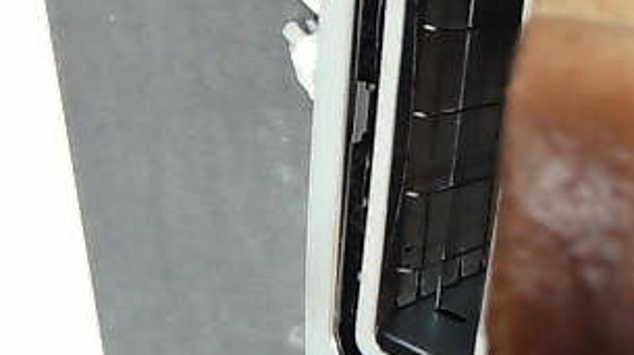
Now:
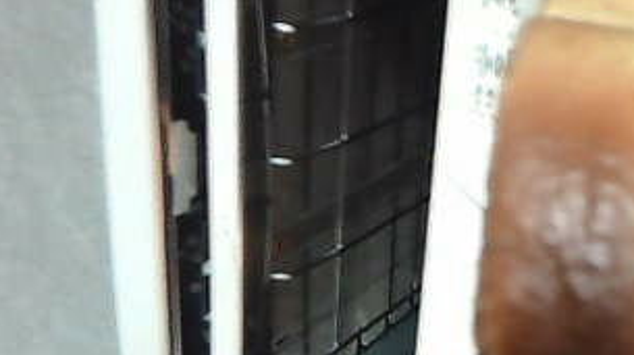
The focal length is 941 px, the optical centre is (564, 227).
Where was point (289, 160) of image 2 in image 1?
[425, 116]
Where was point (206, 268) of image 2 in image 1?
[367, 184]
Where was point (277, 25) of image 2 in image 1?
[426, 27]
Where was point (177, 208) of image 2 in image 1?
[354, 141]
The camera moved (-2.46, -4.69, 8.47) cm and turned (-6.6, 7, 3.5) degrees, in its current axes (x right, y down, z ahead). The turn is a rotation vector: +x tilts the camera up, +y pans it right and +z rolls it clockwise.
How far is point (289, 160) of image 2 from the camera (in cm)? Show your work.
Match in image 1: (425, 116)
Lens distortion: small
With the camera's turn undone = (425, 116) rotated by (6.6, -7, -3.5) degrees = (290, 12)
Disparity in y = 12 - 160 = -148 px
Pixels from centre = 12 - 227 = -215 px
Depth = (focal length * move down - pixels from centre * move ahead) / disparity = (941 * (-4.69) - (-215) * 8.47) / (-148) = (-4413.29 - (-1821.05)) / (-148) = -2592.24 / (-148) = 17.5 cm
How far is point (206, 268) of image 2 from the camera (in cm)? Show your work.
Match in image 1: (367, 184)
Lens distortion: small
With the camera's turn undone = (367, 184) rotated by (6.6, -7, -3.5) degrees = (234, 87)
Disparity in y = 87 - 268 = -181 px
Pixels from centre = 87 - 227 = -140 px
Depth = (focal length * move down - pixels from centre * move ahead) / disparity = (941 * (-4.69) - (-140) * 8.47) / (-181) = (-4413.29 - (-1185.8)) / (-181) = -3227.49 / (-181) = 17.8 cm
